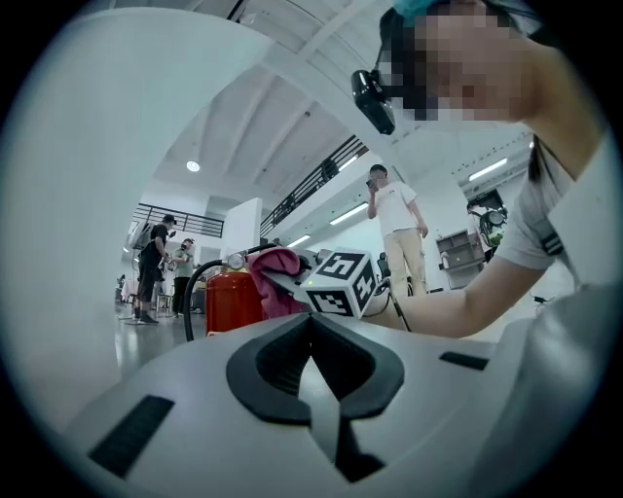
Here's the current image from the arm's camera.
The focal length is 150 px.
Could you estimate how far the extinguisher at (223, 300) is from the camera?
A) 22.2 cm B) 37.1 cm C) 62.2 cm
A
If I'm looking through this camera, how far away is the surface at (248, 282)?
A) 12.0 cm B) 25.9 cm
B
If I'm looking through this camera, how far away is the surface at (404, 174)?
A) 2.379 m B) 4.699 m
A
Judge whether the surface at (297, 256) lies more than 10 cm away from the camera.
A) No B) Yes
B
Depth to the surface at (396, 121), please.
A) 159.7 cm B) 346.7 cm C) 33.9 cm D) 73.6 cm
A
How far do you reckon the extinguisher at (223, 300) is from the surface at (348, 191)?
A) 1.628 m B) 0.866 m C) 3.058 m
C
